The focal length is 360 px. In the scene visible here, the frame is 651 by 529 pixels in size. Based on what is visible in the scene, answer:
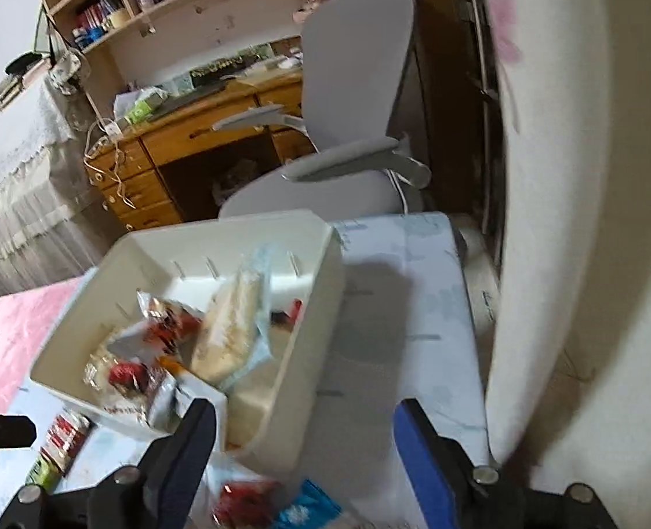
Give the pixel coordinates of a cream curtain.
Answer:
[622,261]

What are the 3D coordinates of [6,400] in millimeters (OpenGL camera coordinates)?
(-761, -294, -547)

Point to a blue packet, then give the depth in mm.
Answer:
[304,522], 188 mm

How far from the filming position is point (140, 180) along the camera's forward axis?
126.4cm

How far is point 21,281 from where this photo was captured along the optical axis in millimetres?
1533

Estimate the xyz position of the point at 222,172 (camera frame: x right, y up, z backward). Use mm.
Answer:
(-499, 467, -1682)

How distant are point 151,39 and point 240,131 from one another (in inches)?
33.74

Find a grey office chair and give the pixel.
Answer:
(350, 105)

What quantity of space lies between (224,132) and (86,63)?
810 mm

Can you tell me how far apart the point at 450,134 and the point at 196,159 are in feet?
3.756

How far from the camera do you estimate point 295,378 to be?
22.8 cm

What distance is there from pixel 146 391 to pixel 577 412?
36.1 centimetres

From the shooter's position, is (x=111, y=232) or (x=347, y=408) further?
(x=111, y=232)

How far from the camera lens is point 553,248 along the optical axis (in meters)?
0.122

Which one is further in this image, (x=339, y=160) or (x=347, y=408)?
(x=339, y=160)

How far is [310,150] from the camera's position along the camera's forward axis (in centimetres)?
117.4

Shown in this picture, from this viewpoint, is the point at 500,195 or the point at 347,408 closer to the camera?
the point at 347,408

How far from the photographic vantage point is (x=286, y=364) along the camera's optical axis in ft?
0.702

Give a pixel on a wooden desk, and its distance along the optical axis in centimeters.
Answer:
(199, 134), 114.1 centimeters

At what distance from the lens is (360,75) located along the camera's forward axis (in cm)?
73.0

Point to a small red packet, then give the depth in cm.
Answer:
(246, 502), 19.3 cm

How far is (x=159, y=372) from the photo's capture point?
277 mm
